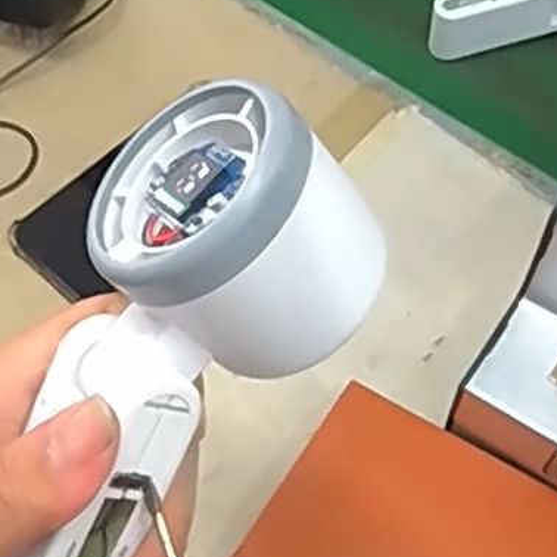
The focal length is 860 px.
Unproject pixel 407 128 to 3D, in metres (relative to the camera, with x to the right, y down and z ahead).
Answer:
(0.083, -0.095, 0.555)

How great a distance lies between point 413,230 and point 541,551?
215mm

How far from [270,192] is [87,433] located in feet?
0.214

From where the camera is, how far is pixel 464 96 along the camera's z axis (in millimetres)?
718

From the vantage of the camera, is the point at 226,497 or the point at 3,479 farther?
the point at 226,497

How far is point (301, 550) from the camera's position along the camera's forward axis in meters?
0.373

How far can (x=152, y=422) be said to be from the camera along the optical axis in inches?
7.86

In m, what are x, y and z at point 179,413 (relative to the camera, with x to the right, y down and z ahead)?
(-0.023, 0.032, 0.202)

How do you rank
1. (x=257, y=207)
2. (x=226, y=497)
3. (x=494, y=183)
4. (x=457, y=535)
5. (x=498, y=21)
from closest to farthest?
(x=257, y=207) → (x=457, y=535) → (x=226, y=497) → (x=494, y=183) → (x=498, y=21)

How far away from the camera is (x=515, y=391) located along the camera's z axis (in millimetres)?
372

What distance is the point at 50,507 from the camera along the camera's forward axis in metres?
0.185

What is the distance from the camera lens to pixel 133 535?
0.209 m

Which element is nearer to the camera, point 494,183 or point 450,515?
point 450,515

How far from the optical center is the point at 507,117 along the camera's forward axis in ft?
2.334

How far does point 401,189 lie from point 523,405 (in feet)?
0.653

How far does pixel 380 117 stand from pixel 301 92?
56mm

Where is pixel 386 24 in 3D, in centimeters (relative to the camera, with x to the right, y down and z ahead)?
(9.1, -21.1, 72.7)

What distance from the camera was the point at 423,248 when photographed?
51.0 cm

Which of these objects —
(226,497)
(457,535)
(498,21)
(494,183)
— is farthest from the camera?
(498,21)

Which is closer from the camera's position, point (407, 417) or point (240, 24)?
point (407, 417)

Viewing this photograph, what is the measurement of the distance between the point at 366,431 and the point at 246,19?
1.126 ft

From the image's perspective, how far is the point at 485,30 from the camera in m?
0.601
